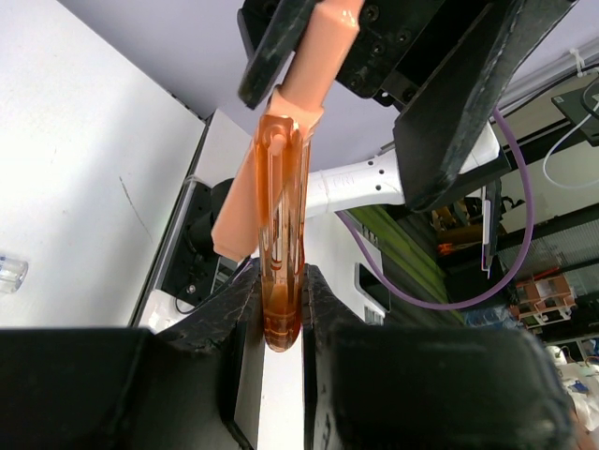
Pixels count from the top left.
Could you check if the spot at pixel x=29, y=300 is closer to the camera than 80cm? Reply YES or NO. YES
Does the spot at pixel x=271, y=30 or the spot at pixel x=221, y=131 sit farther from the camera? the spot at pixel x=221, y=131
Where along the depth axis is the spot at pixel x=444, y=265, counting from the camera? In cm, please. ~412.8cm
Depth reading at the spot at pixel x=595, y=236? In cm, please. ~368.3cm
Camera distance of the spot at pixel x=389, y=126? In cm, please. ~71.3cm
